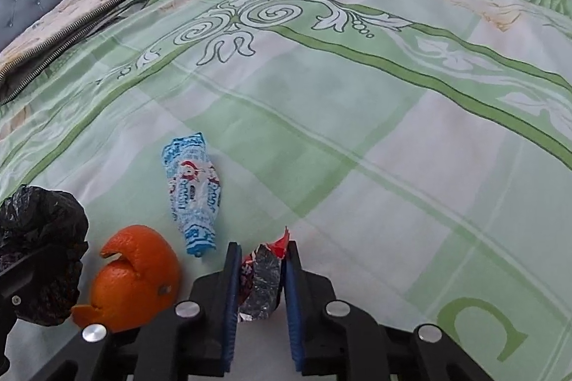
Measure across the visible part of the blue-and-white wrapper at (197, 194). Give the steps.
Actual size: about 2.8 cm
Edge pixels: (170, 199), (220, 191)
Apparent size = sqrt((220 - 170)^2 + (199 - 191)^2) = 51 px
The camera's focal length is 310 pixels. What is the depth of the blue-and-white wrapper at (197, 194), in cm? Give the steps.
Depth = focal length * actual size / apparent size = 310 * 2.8 / 51 = 17.0 cm
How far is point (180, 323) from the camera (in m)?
0.07
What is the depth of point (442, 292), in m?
0.11
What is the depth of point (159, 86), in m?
0.26
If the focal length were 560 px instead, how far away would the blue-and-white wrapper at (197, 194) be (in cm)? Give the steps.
Depth = focal length * actual size / apparent size = 560 * 2.8 / 51 = 30.7 cm
